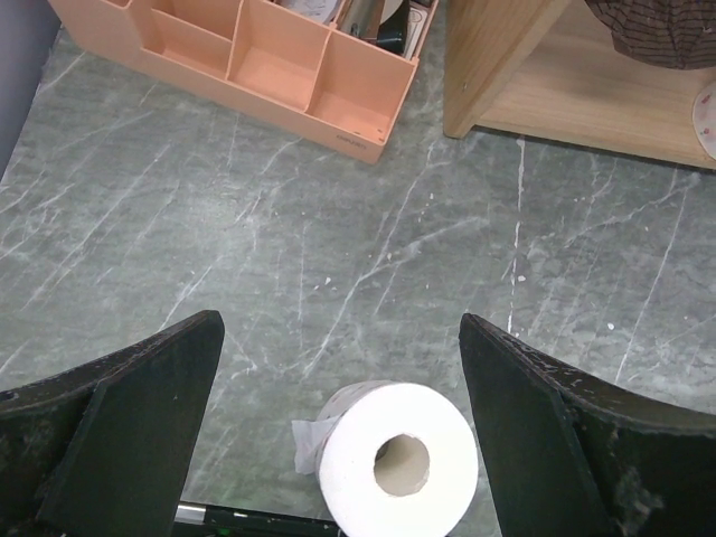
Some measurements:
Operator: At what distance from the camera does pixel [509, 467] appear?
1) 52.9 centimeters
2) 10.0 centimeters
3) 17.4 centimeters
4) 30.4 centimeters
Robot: 2)
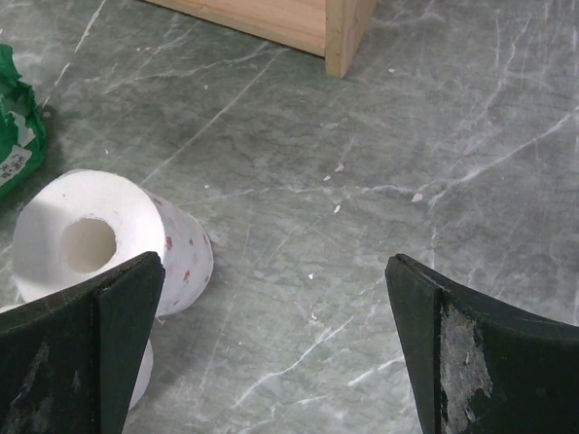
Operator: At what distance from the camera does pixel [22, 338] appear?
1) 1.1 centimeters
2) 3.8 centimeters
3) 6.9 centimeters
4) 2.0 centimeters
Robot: 3)
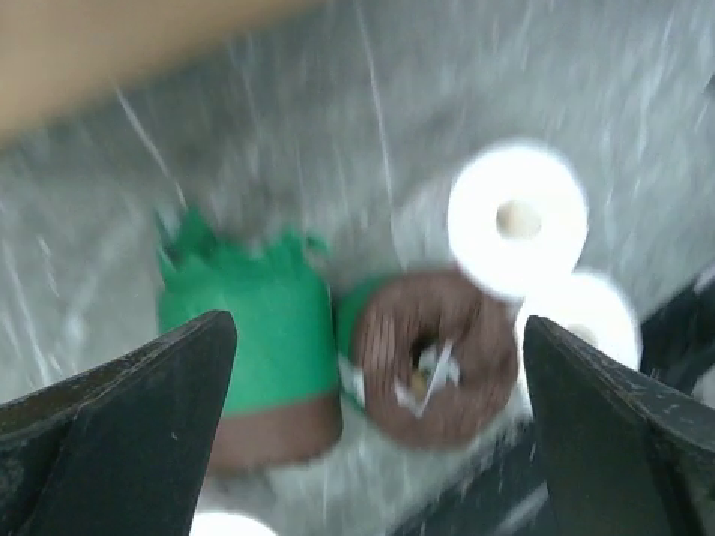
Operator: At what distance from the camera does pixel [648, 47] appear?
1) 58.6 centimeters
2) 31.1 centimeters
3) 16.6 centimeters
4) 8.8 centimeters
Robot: 1)
